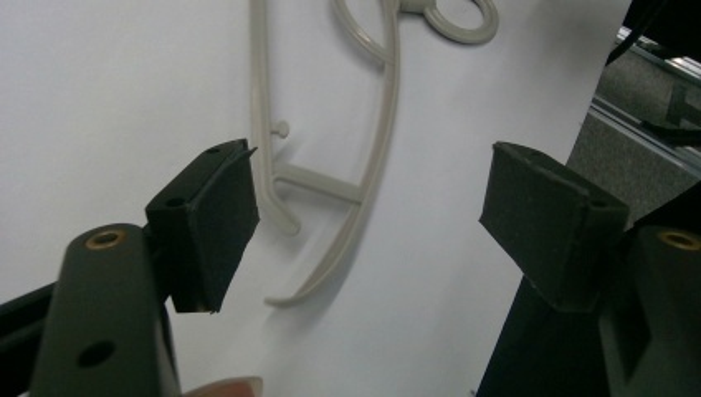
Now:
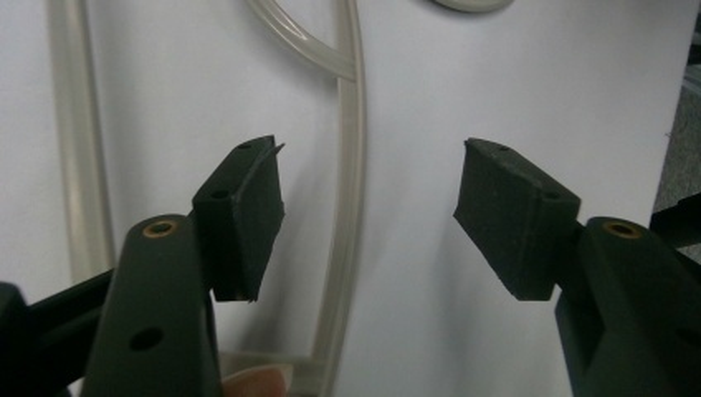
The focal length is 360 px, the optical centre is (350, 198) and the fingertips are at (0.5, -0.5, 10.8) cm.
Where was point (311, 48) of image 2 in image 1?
[371, 45]
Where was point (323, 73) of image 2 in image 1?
[376, 61]
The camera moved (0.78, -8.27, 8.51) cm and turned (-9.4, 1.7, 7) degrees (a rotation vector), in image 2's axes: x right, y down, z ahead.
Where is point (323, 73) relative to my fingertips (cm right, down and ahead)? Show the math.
In image 1: (376, 61)
Lens distortion: small
With the camera's turn undone = (376, 61) rotated by (9.4, -1.7, -7) degrees = (345, -13)
Parallax in y = -13 - 73 = -86 px
Pixels from centre = -13 - 198 = -211 px
Depth = (focal length · move down - pixels from centre · move ahead) / parallax = (360 · (-8.27) - (-211) · 8.51) / (-86) = (-2977.2 - (-1795.61)) / (-86) = -1181.59 / (-86) = 13.7 cm
Right of the camera = (x - centre x) · depth / focal length = (323 - 350) · 13.7 / 360 = -1.0 cm
Down from the camera = (y - centre y) · depth / focal length = (73 - 198) · 13.7 / 360 = -4.8 cm
From the fingertips = (right, down, depth) - fingertips = (-1.0, -4.8, 13.7) - (0.5, -0.5, 10.8) = (-1.5, -4.3, 2.9) cm
Would the fingertips close on that exact spot? no
